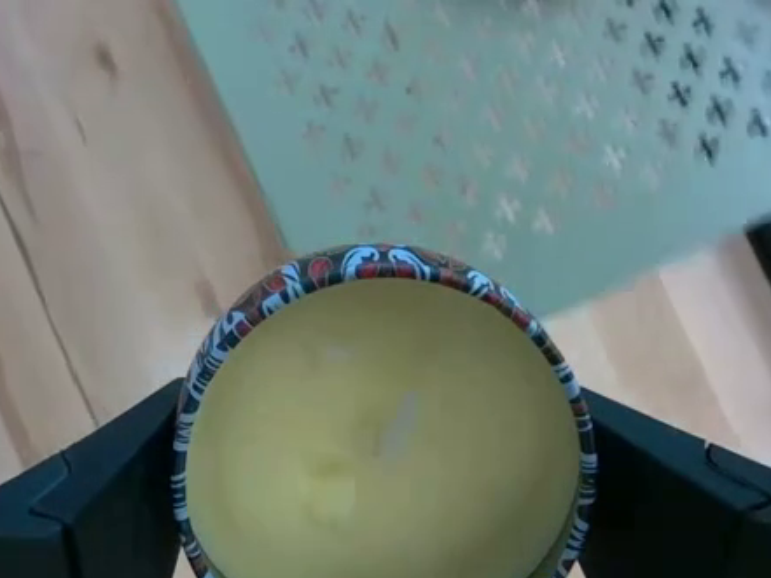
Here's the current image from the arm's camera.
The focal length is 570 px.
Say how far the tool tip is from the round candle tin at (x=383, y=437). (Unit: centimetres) 2.0
